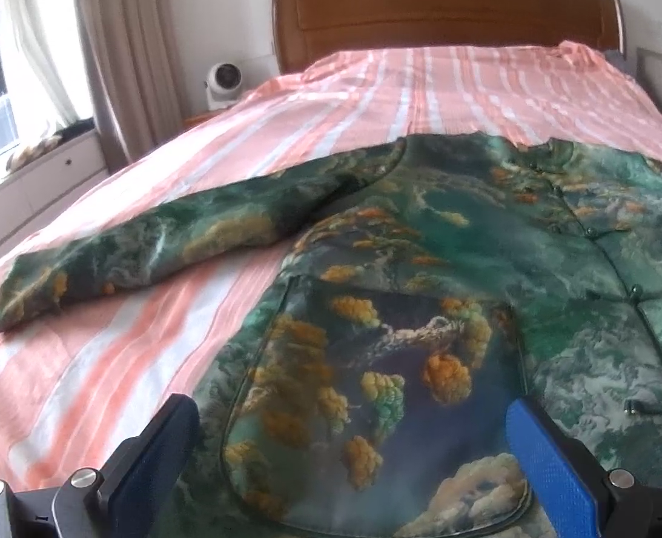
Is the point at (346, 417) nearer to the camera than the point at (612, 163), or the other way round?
The point at (346, 417).
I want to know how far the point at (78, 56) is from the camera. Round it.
~54 inches.
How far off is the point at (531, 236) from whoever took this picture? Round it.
~11 inches.
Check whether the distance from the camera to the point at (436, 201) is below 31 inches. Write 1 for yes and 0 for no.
1
